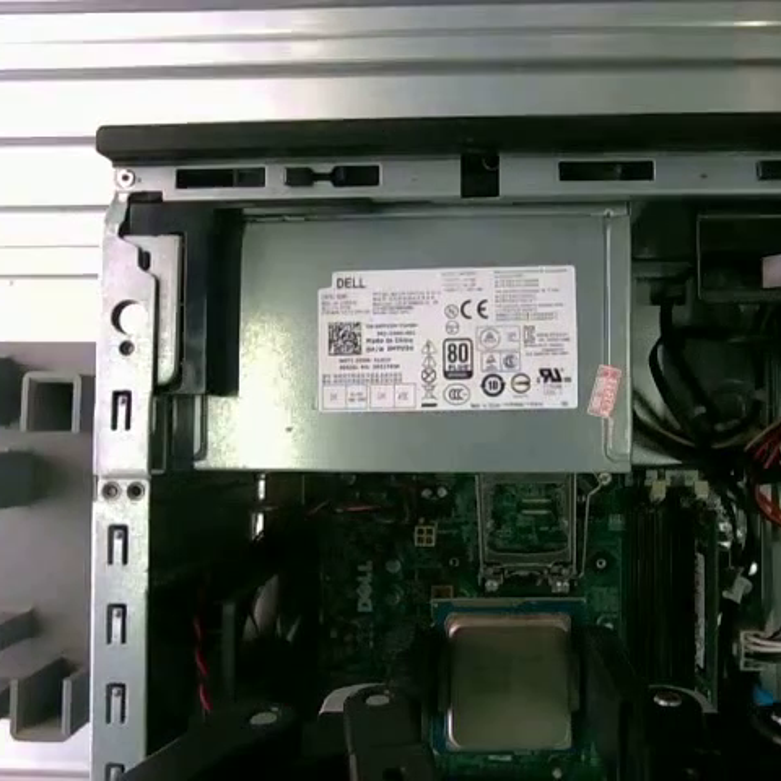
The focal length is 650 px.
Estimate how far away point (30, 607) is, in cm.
35.1
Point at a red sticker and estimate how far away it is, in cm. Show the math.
Position in the image: (606, 389)
Edge pixels: (599, 415), (611, 366)
Apparent size = √((611 − 599)² + (415 − 366)²) = 50 px
Physical size ≈ 1.5 cm
Distance from the camera = focal length × physical size ÷ apparent size = 650 × 1.5 ÷ 50 = 19.5 cm
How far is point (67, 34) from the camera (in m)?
0.368
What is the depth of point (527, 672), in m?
0.150
